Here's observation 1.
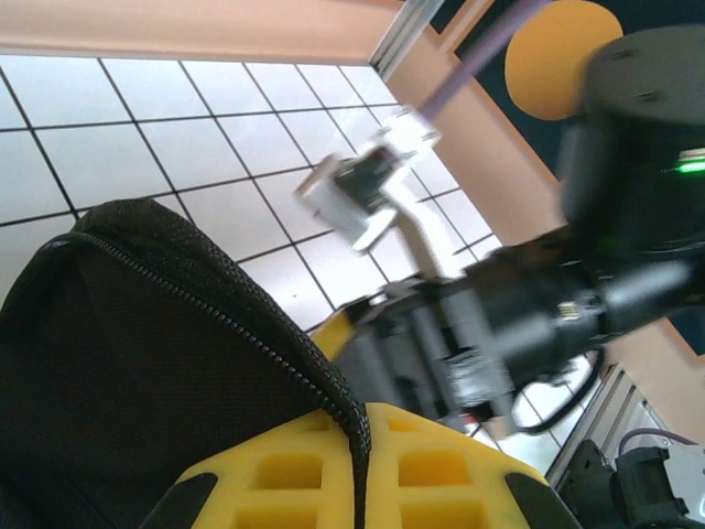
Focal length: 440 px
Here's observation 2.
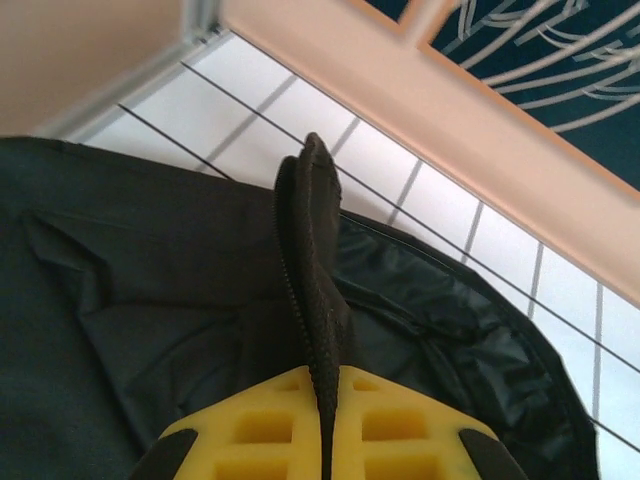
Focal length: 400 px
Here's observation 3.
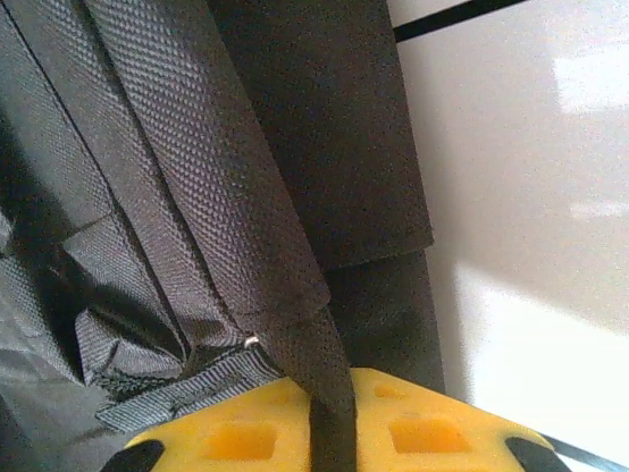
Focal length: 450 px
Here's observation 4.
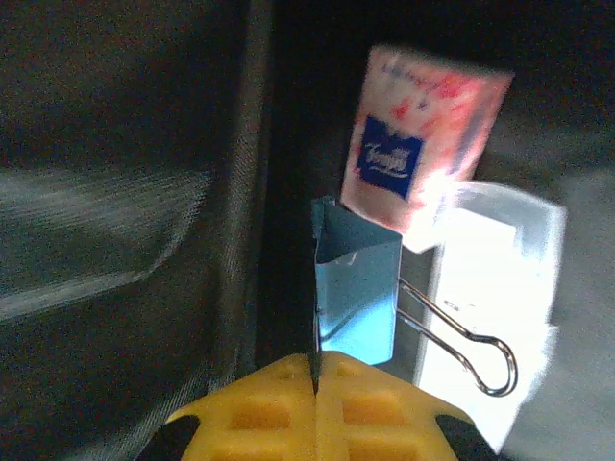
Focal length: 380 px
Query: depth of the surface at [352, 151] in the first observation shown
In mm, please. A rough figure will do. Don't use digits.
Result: six hundred seventy-two millimetres
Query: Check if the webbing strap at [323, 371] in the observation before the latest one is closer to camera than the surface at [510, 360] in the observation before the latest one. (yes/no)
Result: yes
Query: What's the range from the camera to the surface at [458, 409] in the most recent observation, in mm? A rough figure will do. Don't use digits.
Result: sixty-three millimetres
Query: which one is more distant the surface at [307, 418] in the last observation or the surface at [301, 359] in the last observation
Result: the surface at [301, 359] in the last observation
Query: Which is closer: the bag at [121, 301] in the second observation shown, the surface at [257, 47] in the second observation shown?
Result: the bag at [121, 301] in the second observation shown
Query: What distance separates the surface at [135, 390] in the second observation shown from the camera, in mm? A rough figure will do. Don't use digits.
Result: two hundred seventy-one millimetres
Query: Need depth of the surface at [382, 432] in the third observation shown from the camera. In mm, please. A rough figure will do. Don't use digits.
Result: sixty-five millimetres
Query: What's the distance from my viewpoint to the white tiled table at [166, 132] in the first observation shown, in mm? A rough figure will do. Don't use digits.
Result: five hundred three millimetres
